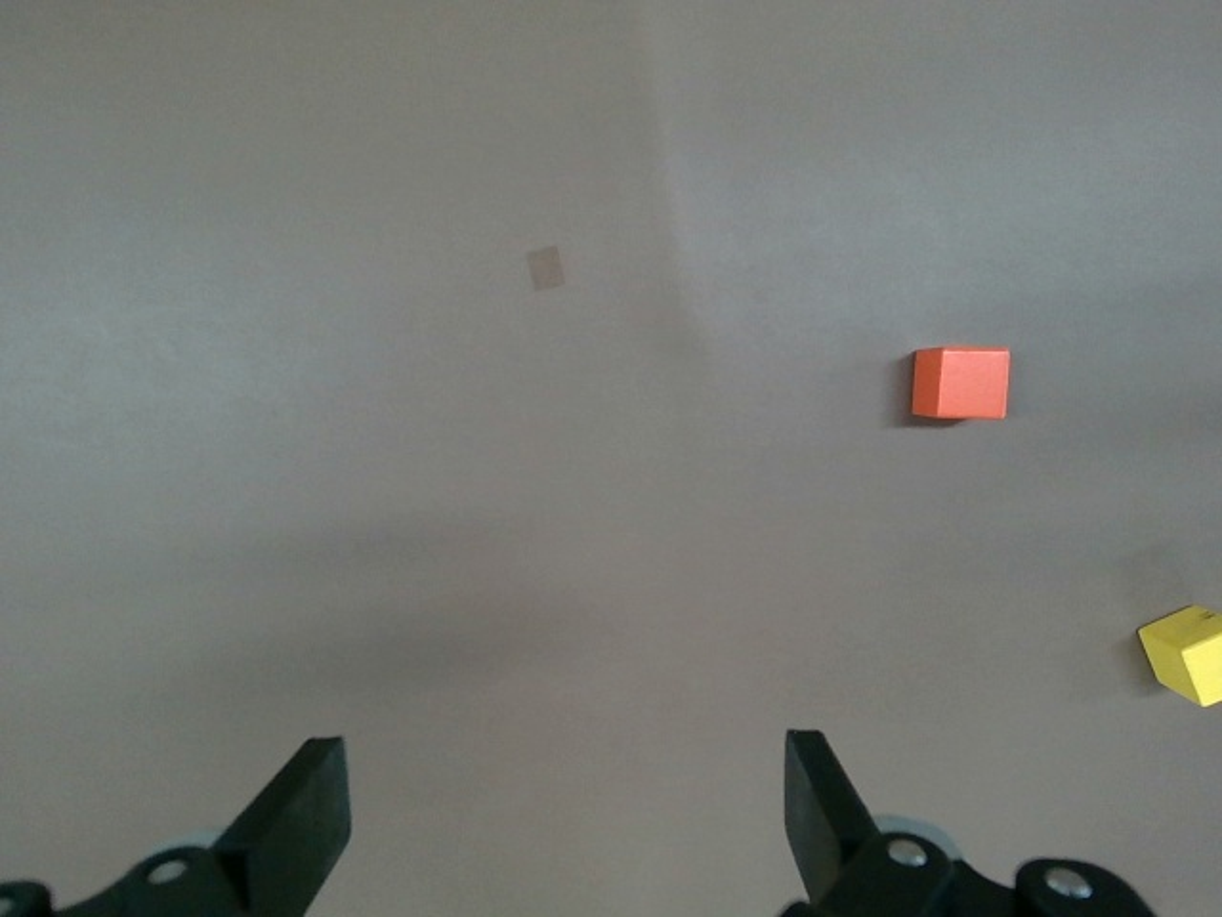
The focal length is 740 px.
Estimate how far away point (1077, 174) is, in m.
0.54
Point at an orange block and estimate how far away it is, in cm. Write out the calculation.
Position in the image: (961, 383)
Opposite edges: (961, 346), (961, 417)
Apparent span = 417 - 346 = 71 px
Actual span ≈ 4.9 cm
Depth = focal length * actual span / apparent span = 740 * 4.9 / 71 = 51.1 cm
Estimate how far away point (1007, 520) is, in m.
0.57
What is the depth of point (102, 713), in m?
0.59
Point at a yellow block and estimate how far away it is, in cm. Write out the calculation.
Position in the image: (1180, 640)
Opposite edges: (1179, 610), (1179, 692)
Apparent span = 692 - 610 = 82 px
Actual span ≈ 6.2 cm
Depth = focal length * actual span / apparent span = 740 * 6.2 / 82 = 56.0 cm
